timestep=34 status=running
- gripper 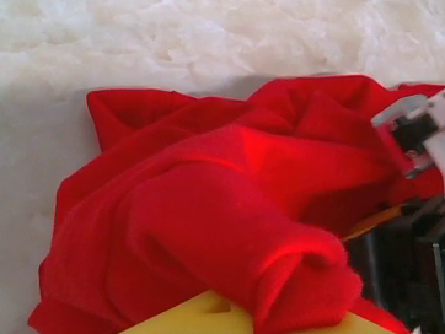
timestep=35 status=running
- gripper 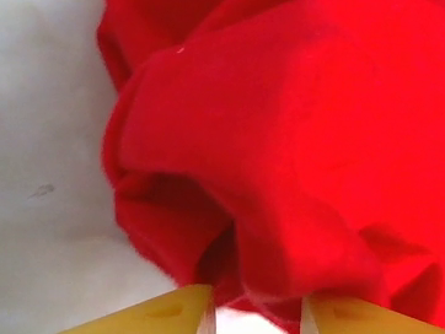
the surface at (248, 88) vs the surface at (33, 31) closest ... surface at (248, 88)
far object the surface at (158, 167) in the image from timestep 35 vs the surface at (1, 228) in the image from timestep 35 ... surface at (1, 228) in the image from timestep 35
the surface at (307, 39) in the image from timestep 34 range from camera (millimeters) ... 436
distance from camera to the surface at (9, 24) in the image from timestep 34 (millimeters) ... 321
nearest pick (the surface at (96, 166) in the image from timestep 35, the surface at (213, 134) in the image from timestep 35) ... surface at (213, 134) in the image from timestep 35
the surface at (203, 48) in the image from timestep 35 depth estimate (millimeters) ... 93
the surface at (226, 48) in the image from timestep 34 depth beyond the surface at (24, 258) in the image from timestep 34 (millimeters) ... 120
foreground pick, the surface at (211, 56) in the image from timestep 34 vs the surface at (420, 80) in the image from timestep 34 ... surface at (211, 56) in the image from timestep 34
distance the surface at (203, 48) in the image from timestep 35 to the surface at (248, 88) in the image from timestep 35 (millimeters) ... 16
